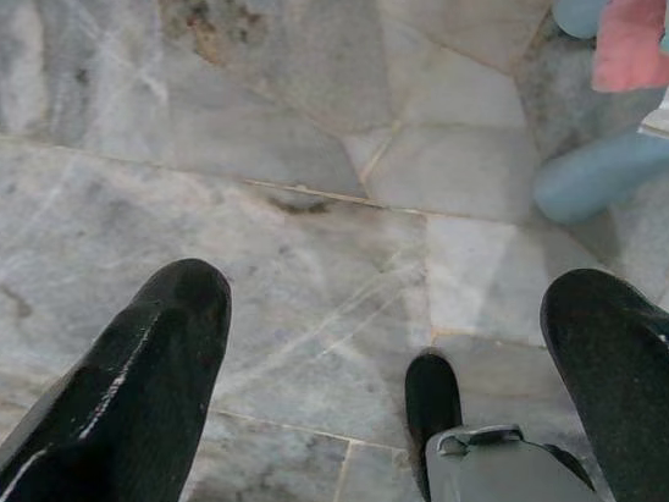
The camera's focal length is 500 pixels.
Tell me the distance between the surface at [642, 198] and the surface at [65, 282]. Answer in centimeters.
about 81.3 cm
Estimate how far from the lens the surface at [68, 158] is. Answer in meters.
about 0.738 m
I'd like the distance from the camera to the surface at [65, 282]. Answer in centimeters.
about 72.5 cm
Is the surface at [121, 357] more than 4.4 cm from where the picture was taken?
yes
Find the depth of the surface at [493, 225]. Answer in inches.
about 26.3 in
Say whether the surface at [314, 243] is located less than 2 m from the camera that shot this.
yes
